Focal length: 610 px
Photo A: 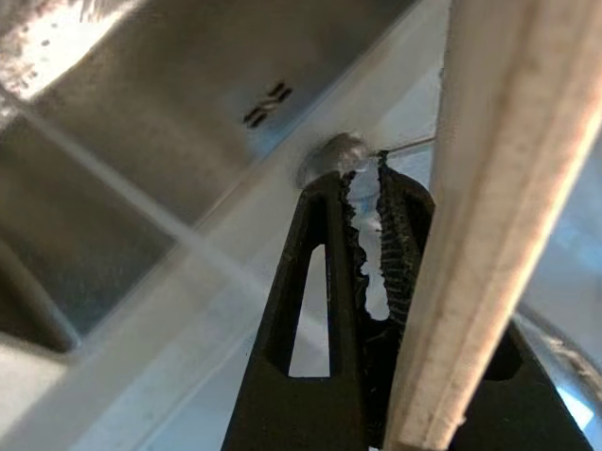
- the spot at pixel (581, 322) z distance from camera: 19.8 in
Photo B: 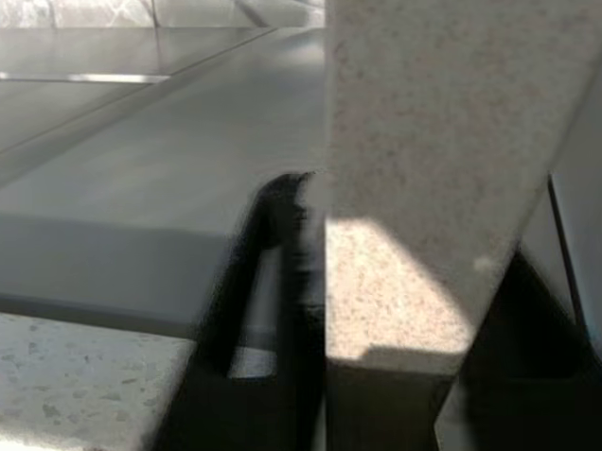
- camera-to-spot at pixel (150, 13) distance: 36.0 in
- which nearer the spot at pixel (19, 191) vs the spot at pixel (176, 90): the spot at pixel (19, 191)
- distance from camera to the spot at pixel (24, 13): 37.7 in
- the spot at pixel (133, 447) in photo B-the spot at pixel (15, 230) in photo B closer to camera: the spot at pixel (133, 447) in photo B
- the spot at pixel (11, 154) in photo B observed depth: 14.1 in
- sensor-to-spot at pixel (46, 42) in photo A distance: 19.0 in
